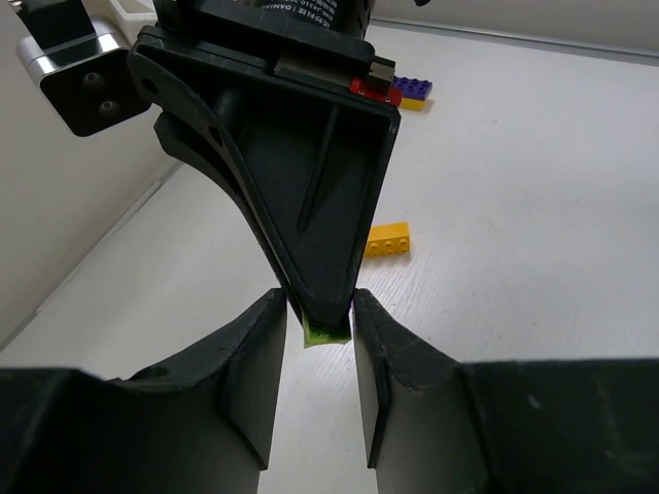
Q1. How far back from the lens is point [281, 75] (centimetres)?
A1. about 14.9 centimetres

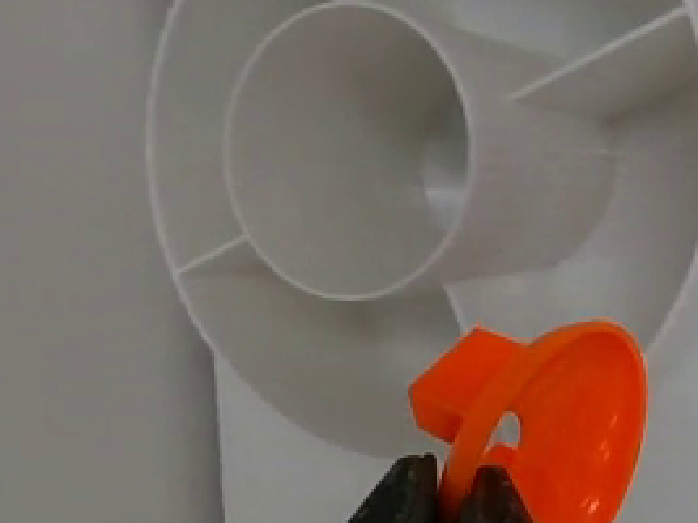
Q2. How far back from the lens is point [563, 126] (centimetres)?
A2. about 25.1 centimetres

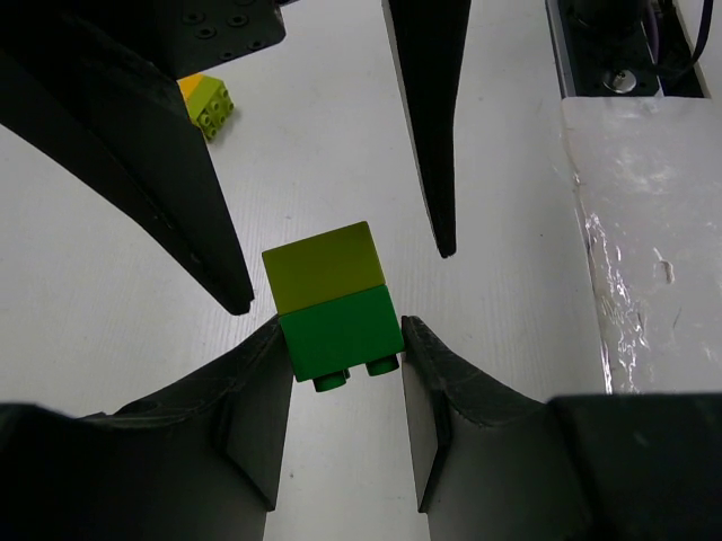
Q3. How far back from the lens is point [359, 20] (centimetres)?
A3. about 45.3 centimetres

